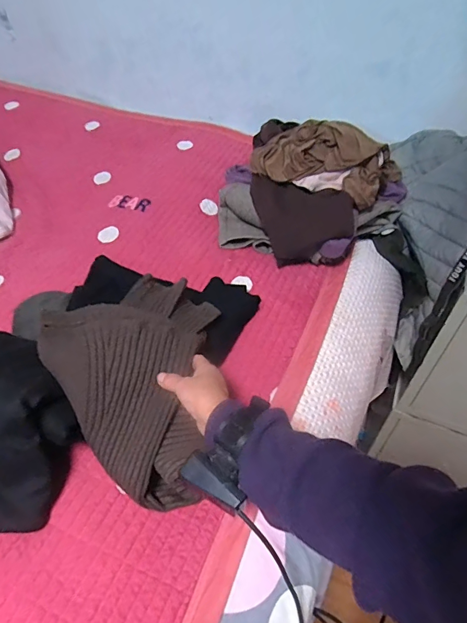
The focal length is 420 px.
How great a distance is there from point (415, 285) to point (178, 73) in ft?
2.717

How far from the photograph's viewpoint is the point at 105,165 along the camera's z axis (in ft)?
3.293

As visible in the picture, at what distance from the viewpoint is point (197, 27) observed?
3.385 feet

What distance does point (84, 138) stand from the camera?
3.542 feet

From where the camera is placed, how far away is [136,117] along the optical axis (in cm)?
114.6

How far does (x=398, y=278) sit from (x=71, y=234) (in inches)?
26.33

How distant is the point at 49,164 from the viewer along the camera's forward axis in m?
1.028

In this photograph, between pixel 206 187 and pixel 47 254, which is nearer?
pixel 47 254

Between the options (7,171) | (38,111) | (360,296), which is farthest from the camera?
(38,111)

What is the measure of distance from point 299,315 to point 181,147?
0.578 meters

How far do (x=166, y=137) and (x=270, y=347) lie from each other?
688 mm

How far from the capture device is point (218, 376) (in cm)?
49.5

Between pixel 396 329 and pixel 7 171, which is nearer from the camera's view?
pixel 396 329

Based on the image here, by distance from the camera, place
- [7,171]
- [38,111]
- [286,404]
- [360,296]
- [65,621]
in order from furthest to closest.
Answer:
1. [38,111]
2. [7,171]
3. [360,296]
4. [286,404]
5. [65,621]

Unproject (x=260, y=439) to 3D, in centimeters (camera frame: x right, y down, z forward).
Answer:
(2.5, 12.1, 39.7)

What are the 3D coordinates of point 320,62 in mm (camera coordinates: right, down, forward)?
(206, -584, 988)

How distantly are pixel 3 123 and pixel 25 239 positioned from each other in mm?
514

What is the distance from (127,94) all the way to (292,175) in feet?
2.340

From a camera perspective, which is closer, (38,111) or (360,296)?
(360,296)

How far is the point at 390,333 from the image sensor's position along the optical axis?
2.707ft

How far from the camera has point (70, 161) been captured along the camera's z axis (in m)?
1.028

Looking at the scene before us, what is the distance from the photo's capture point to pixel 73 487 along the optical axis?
1.698 feet

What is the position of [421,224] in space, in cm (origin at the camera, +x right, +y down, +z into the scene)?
(36.8, -17.0, 82.1)
